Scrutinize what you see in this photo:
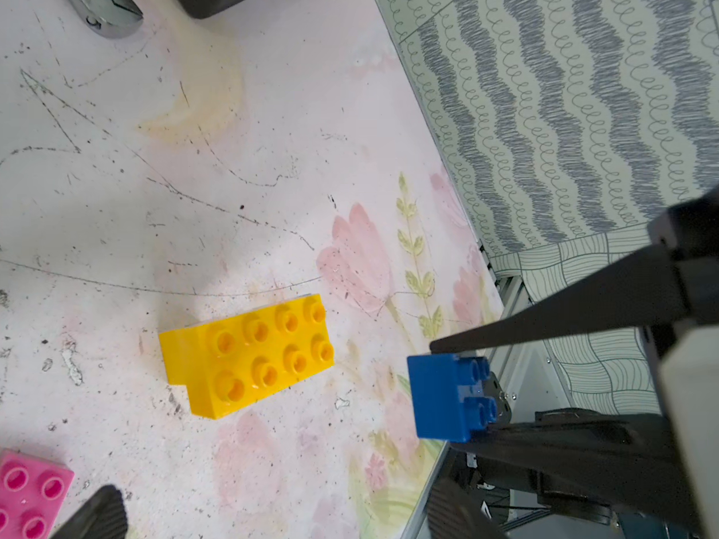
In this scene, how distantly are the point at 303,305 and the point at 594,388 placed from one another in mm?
727

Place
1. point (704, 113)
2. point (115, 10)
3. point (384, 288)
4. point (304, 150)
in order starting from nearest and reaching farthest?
point (115, 10), point (304, 150), point (384, 288), point (704, 113)

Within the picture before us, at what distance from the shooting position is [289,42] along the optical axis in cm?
37.6

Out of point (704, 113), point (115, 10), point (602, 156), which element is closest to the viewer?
point (115, 10)

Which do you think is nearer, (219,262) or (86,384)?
(86,384)

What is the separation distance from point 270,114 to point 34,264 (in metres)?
0.23

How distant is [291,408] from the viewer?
0.29 metres

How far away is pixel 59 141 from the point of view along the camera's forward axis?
0.20 m

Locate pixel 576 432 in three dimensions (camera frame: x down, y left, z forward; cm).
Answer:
(6.1, -8.3, 17.3)

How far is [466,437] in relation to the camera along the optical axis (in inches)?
6.35

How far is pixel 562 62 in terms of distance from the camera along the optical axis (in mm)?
552

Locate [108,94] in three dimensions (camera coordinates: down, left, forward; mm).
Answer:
(-107, 163, 227)

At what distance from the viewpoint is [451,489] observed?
0.09 metres

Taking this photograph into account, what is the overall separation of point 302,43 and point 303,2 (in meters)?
0.05

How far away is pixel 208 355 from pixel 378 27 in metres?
0.50

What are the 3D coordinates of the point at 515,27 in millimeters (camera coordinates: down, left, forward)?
(-285, -187, 556)

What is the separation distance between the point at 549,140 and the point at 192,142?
502 mm

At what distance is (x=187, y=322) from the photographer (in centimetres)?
23.9

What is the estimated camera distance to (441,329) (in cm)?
48.9

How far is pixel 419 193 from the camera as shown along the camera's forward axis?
0.51 m

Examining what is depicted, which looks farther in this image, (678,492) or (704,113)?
(704,113)

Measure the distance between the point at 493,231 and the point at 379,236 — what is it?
1.089 feet

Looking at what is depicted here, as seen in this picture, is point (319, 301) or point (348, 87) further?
point (348, 87)
